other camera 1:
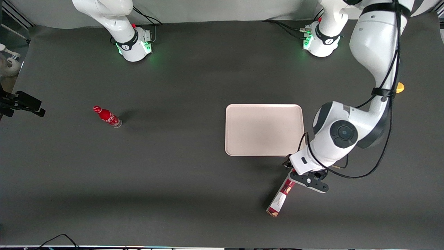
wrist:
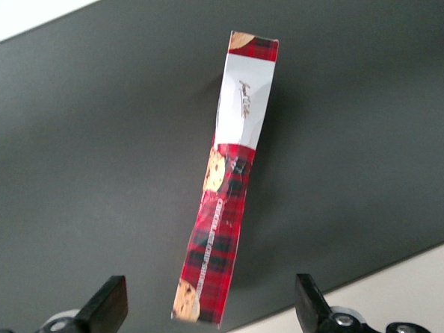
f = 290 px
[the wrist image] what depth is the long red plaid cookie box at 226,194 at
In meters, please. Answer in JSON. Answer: {"value_m": 0.222}
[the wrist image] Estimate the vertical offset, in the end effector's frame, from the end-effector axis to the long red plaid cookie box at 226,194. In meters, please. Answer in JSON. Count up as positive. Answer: {"up_m": 0.033}
